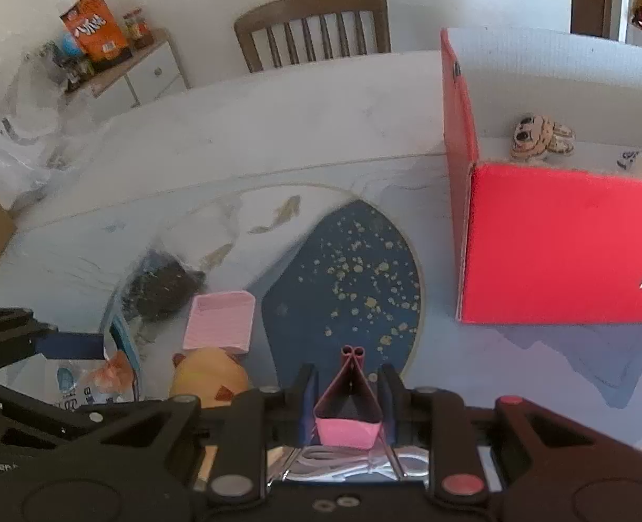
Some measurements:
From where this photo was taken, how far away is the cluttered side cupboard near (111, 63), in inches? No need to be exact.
37 in
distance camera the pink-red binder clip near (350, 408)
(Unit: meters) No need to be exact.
0.13 m
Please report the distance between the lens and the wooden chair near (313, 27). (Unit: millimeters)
1047 mm
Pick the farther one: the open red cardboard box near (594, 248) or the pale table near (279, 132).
The pale table
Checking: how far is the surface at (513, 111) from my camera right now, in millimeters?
300 mm
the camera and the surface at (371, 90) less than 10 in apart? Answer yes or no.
No
